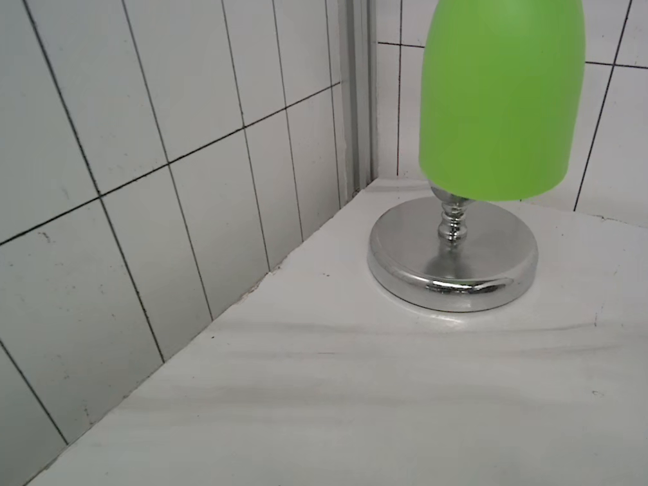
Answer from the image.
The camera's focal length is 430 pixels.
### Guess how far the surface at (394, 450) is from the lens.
approx. 23.1 cm

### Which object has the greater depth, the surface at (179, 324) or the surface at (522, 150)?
the surface at (179, 324)

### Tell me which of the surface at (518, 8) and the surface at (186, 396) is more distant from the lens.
the surface at (186, 396)

